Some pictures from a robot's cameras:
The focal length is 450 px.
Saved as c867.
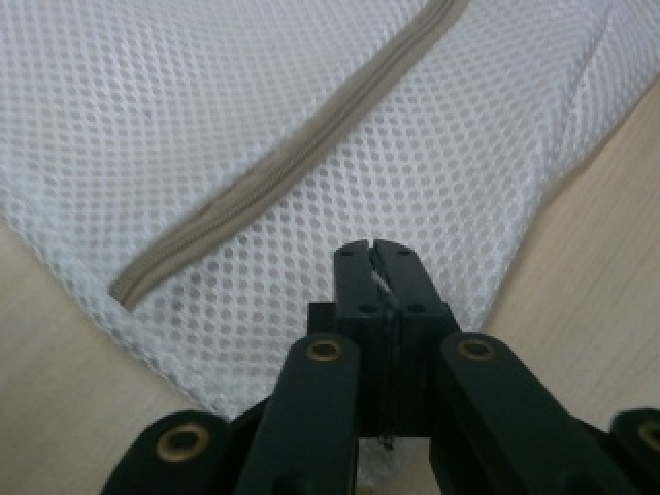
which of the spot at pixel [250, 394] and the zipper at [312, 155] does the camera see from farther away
zipper at [312, 155]

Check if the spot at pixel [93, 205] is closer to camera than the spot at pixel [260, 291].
No

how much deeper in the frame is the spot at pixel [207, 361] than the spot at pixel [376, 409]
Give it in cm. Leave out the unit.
2.1

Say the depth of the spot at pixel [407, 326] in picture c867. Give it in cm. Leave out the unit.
7.4

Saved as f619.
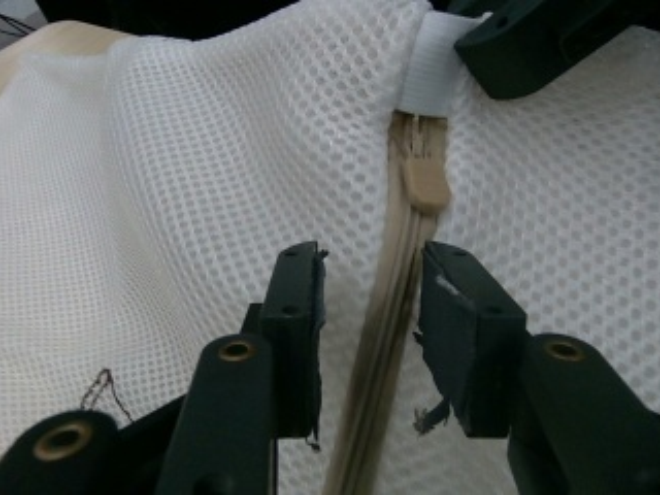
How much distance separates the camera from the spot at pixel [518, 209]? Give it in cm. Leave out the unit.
10.8

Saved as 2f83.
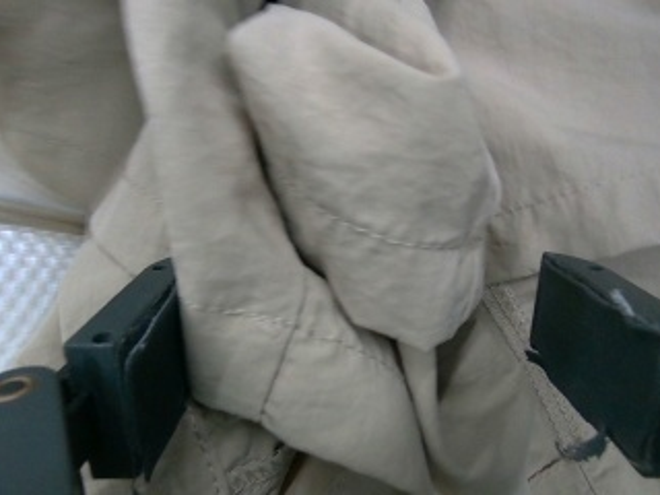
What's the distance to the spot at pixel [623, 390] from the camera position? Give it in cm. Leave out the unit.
6.6

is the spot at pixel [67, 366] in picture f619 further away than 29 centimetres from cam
No

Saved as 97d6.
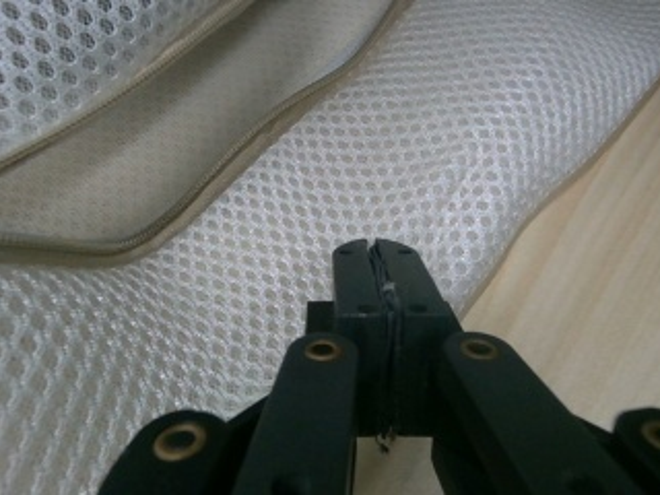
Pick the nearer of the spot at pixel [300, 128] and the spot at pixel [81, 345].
spot at pixel [81, 345]

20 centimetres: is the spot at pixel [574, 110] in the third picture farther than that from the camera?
No

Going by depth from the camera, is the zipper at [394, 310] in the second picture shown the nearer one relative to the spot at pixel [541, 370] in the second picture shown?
No

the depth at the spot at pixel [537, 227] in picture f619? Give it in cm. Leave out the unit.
10.6

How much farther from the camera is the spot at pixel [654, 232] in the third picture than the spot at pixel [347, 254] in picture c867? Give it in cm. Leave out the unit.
3.5

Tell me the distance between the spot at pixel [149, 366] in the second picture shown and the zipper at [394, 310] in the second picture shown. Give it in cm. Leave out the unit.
15.5

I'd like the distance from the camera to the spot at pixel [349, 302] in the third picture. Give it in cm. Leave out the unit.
8.6

